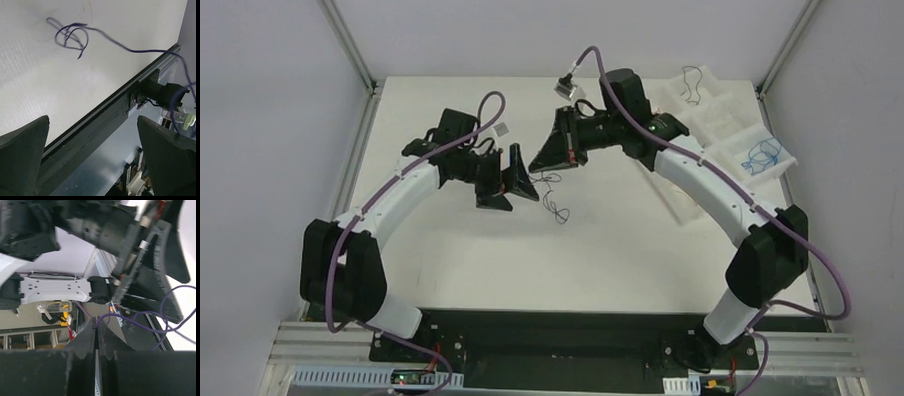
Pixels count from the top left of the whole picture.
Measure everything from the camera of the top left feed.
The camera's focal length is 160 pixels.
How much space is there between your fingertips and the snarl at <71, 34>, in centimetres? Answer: 18.3cm
